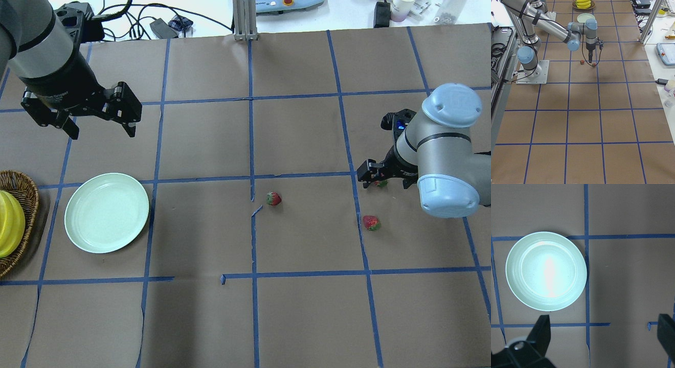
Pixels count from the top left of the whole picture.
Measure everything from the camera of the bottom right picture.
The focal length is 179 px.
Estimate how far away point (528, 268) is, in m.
0.451
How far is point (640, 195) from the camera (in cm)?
42.0
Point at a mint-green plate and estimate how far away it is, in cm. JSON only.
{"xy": [546, 271], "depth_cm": 45.5}
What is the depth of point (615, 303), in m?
0.483
